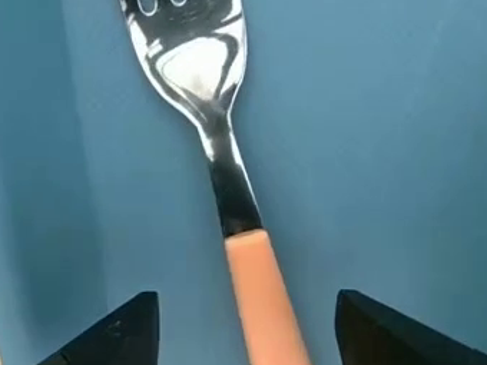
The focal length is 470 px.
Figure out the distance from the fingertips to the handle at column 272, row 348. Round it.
0.01 m
